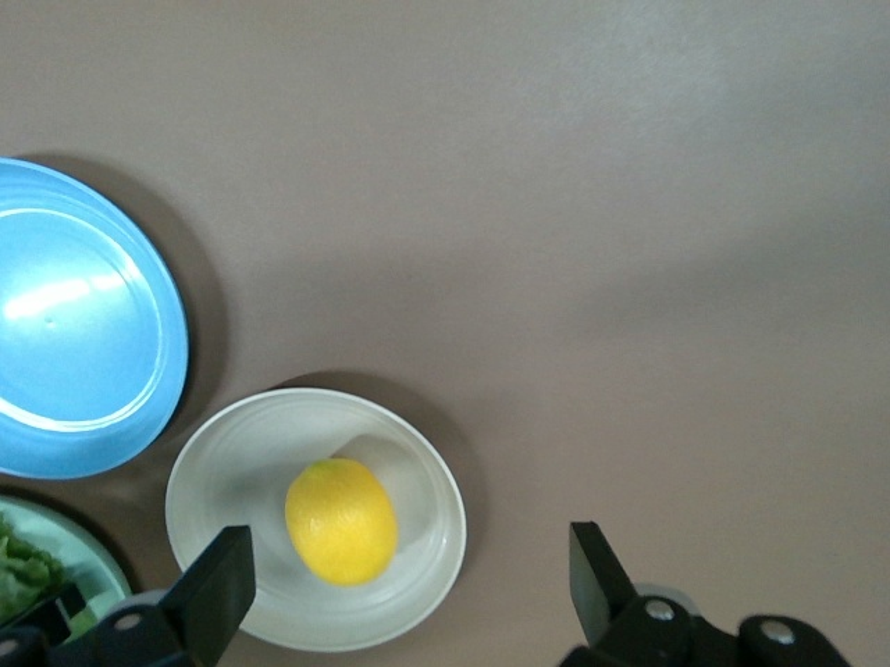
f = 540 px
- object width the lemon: 6 cm.
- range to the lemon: 30 cm.
